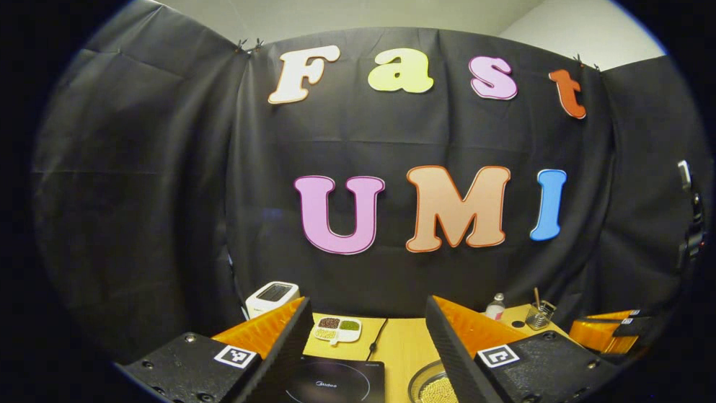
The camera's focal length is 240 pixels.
Q1. What depth does the camera see the spot at x=272, y=276 at in inches? Number only.
A1. 32.3

Q2. What's the distance to the spot at x=378, y=135 from the camera position in inches? Number only.
A2. 26.8

Q3. Depth to the spot at x=187, y=150, please. (Unit: inches) Number only.
A3. 24.4

Q4. how far away is the spot at x=196, y=160 from the spot at x=272, y=276
(Unit: inches) Number only.
A4. 22.5

